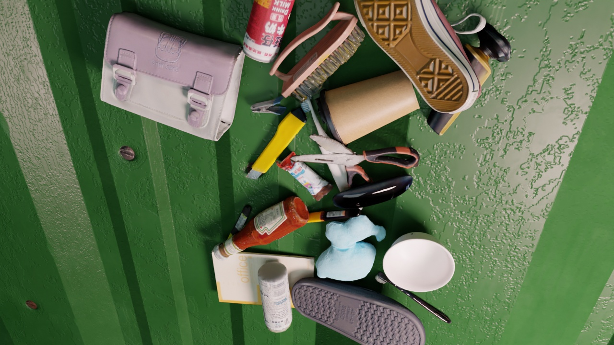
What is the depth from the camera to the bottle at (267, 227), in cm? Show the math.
Edge pixels: (214, 253), (306, 206)
True size across the line of sight: about 19.3 cm
Size in pixels = sqrt((306 - 214)^2 + (253 - 206)^2) = 103 px
Focal length: about 440 px
Distance = focal length * true size / size in pixels = 440 * 19.3 / 103 = 82.4 cm
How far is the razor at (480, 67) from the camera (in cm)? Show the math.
Edge pixels: (504, 36), (427, 124)
True size across the line of sight: about 16.3 cm
Size in pixels = sqrt((504 - 427)^2 + (124 - 36)^2) = 117 px
Distance = focal length * true size / size in pixels = 440 * 16.3 / 117 = 61.3 cm
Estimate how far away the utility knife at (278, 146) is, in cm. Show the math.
Edge pixels: (302, 109), (248, 178)
True size across the line of sight: about 14.8 cm
Size in pixels = sqrt((302 - 248)^2 + (178 - 109)^2) = 88 px
Distance = focal length * true size / size in pixels = 440 * 14.8 / 88 = 74.0 cm
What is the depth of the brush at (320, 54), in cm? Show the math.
Edge pixels: (281, 92), (357, 19)
True size across the line of sight: about 15.0 cm
Size in pixels = sqrt((357 - 281)^2 + (92 - 19)^2) = 105 px
Distance = focal length * true size / size in pixels = 440 * 15.0 / 105 = 62.9 cm
